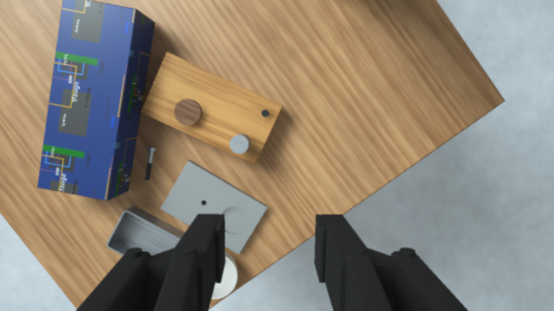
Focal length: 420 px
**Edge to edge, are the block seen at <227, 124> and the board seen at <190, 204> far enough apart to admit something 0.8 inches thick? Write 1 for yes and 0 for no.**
1

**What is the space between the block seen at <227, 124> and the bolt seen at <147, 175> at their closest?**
1.3 inches

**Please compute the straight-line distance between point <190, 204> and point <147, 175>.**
2.4 inches

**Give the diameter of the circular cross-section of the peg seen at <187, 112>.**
1.1 inches

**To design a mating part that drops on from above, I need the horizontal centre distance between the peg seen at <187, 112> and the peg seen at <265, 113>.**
3.3 inches

